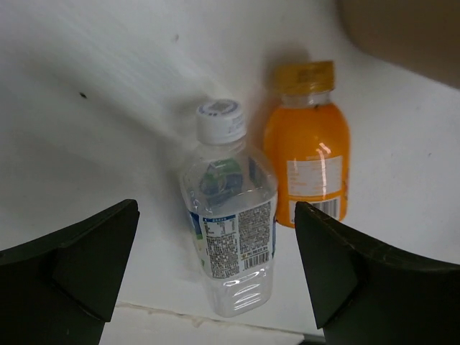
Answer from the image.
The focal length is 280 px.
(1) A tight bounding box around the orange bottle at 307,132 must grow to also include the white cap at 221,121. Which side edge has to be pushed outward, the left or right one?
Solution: left
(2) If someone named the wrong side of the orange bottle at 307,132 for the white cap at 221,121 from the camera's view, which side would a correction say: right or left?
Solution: left
